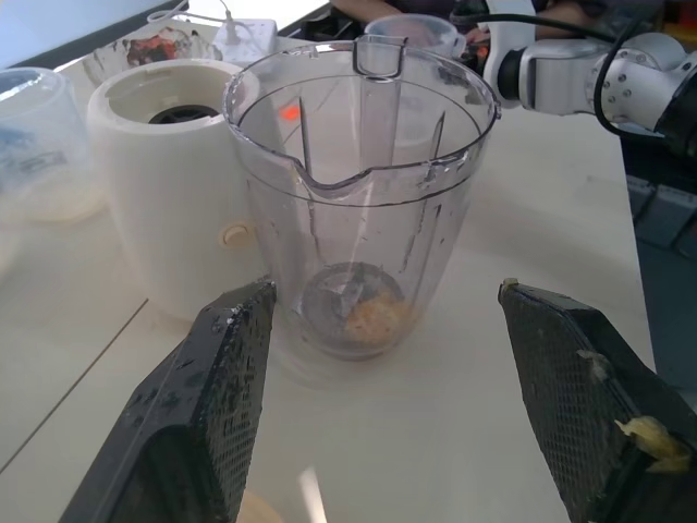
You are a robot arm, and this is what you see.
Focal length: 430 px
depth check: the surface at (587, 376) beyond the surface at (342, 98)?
No
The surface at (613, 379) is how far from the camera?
Approximately 6.1 cm.
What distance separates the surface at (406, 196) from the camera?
Looks like 17.0 cm.
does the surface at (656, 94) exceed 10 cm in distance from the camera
Yes
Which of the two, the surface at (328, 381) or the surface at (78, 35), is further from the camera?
The surface at (78, 35) lies farther out.
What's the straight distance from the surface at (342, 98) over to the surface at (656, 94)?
They're about 22.5 cm apart.
